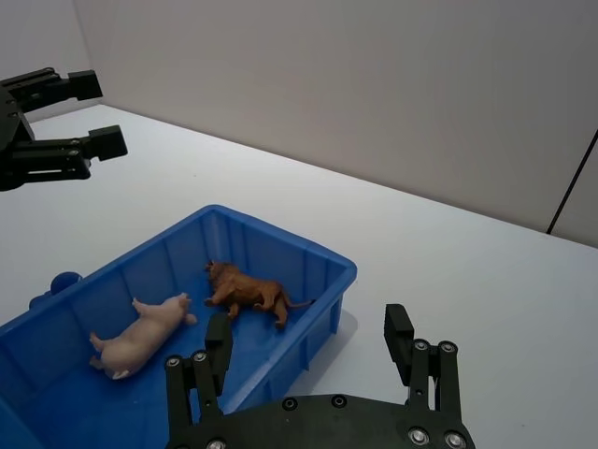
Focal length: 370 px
Query: camera to point <499, 423> distance pls
1: 27.9 cm
2: 58.9 cm
Result: 1: 27.9 cm
Query: Figure out the depth difference between point <86, 125> and the closer point <577, 343>
1: 87.6 cm
2: 176.5 cm
3: 43.5 cm
Result: 3: 43.5 cm
Query: From where this photo was taken, how far away is point <24, 396>?
1: 27.8 cm
2: 13.1 cm
3: 59.0 cm
Result: 1: 27.8 cm
Query: How far is point <475, 191> beyond point <149, 411> as seen from the camera?
1: 22.8 cm
2: 107.1 cm
3: 38.1 cm
4: 63.9 cm
Result: 1: 22.8 cm
